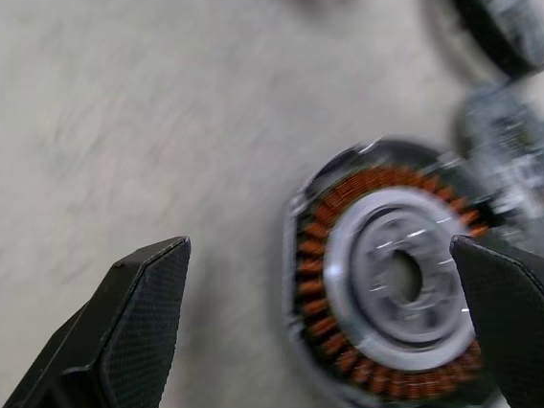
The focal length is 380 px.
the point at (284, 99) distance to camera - 16.0cm
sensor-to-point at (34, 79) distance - 13.3cm
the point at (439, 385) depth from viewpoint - 12.1cm
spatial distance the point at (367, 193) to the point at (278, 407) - 7.8cm
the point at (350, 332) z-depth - 11.7cm
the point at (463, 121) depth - 18.9cm
